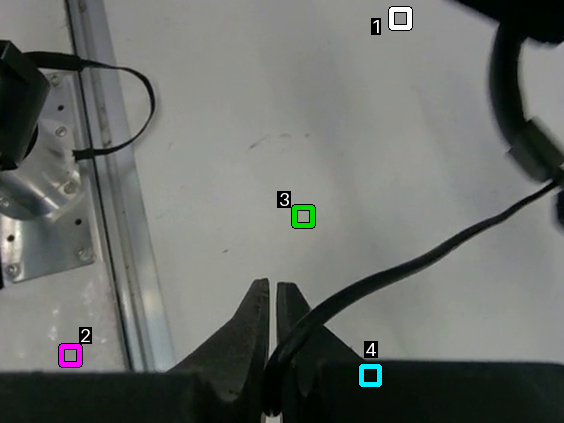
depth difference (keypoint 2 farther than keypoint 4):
0.355 metres
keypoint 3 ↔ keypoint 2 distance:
0.235 metres
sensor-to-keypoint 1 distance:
0.514 metres
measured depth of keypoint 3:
0.443 metres
